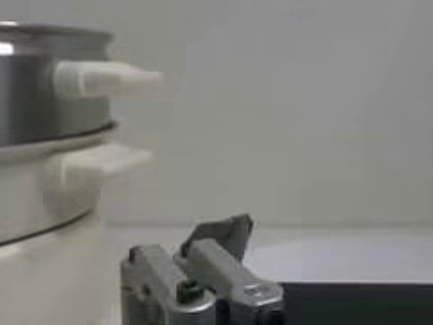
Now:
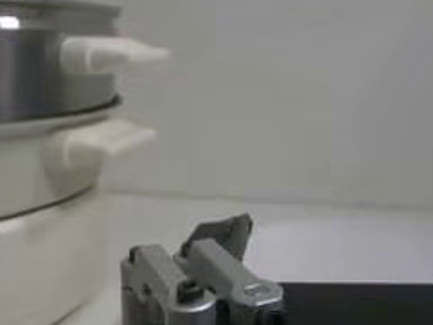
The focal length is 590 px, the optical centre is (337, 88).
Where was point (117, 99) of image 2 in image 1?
[113, 124]
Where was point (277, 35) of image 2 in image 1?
[268, 58]
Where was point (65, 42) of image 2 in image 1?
[58, 66]
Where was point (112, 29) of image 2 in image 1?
[105, 55]
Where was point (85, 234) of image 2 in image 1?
[85, 258]
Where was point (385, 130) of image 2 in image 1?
[381, 146]
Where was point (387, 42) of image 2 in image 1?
[377, 59]
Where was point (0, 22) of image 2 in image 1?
out of view
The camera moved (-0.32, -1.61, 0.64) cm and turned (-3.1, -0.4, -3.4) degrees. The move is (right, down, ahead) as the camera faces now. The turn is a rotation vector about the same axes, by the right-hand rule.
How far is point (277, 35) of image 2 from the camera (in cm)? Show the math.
Same point in image 1: (268, 58)
Lens distortion: small
With the camera's turn undone = (268, 58) rotated by (3.1, 0.4, 3.4) degrees = (275, 22)
Shift in y = 22 - 35 = -13 px
Pixels from centre = 22 - 88 = -66 px
Depth = (focal length * move down - pixels from centre * move ahead) / shift = (590 * (-1.61) - (-66) * 0.64) / (-13) = (-949.9 - (-42.24)) / (-13) = -907.66 / (-13) = 69.8 cm
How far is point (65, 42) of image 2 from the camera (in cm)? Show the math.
Same point in image 1: (58, 66)
Lens distortion: small
With the camera's turn undone = (58, 66) rotated by (3.1, 0.4, 3.4) degrees = (65, 18)
Shift in y = 18 - 42 = -24 px
Pixels from centre = 18 - 88 = -70 px
Depth = (focal length * move down - pixels from centre * move ahead) / shift = (590 * (-1.61) - (-70) * 0.64) / (-24) = (-949.9 - (-44.8)) / (-24) = -905.1 / (-24) = 37.7 cm
